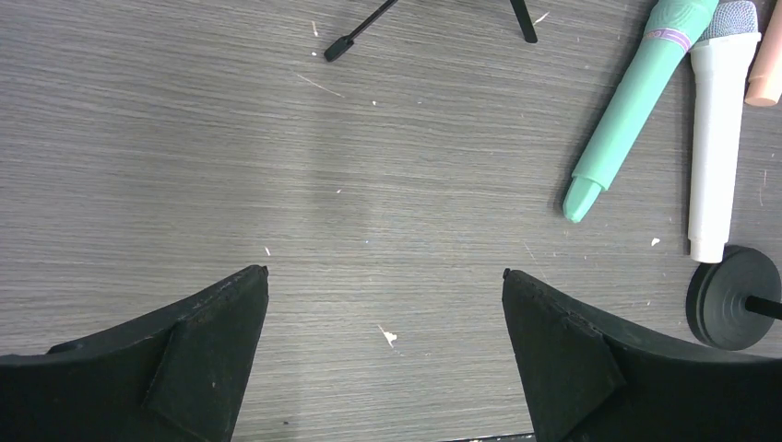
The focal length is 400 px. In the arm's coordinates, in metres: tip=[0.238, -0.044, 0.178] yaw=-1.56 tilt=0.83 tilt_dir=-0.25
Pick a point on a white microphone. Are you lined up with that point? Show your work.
White microphone: pixel (723, 50)
Where the gripper would land if lowered straight down: (330, 231)
Offset right in the picture ≈ 0.333 m
Offset up in the picture ≈ 0.151 m
Picture right, in the arm's axes = (cos(yaw), sin(yaw)) = (cos(-1.56), sin(-1.56)) = (0.011, -1.000)
Picture up, in the arm's axes = (-sin(yaw), cos(yaw)) = (1.000, 0.011)
Move = offset right × picture right + offset up × picture up = 0.333 × (0.011, -1.000) + 0.151 × (1.000, 0.011) = (0.155, -0.331) m
Goal = tip + move = (0.238, -0.044) + (0.155, -0.331) = (0.393, -0.375) m
Length of the move = √(0.155² + (-0.331)²) = 0.365 m
Lined up (within 0.02 m)? 0.365 ≥ 0.02, so no
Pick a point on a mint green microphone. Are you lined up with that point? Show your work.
Mint green microphone: pixel (617, 137)
Where the gripper would land if lowered straight down: (330, 231)
Offset right in the picture ≈ 0.234 m
Offset up in the picture ≈ 0.075 m
Picture right, in the arm's axes = (cos(yaw), sin(yaw)) = (cos(-1.56), sin(-1.56)) = (0.011, -1.000)
Picture up, in the arm's axes = (-sin(yaw), cos(yaw)) = (1.000, 0.011)
Move = offset right × picture right + offset up × picture up = 0.234 × (0.011, -1.000) + 0.075 × (1.000, 0.011) = (0.078, -0.233) m
Goal = tip + move = (0.238, -0.044) + (0.078, -0.233) = (0.316, -0.277) m
Length of the move = √(0.078² + (-0.233)²) = 0.246 m
Lined up (within 0.02 m)? 0.246 ≥ 0.02, so no
